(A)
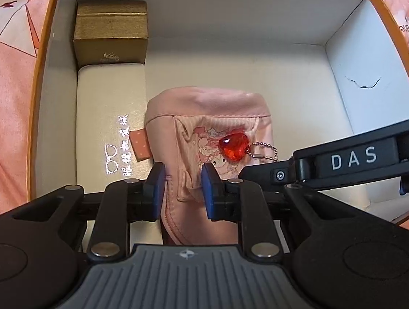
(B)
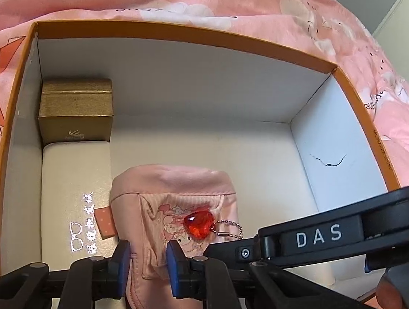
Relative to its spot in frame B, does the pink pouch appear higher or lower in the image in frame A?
Higher
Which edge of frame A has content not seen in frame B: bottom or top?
Bottom
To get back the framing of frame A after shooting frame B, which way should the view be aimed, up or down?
Down
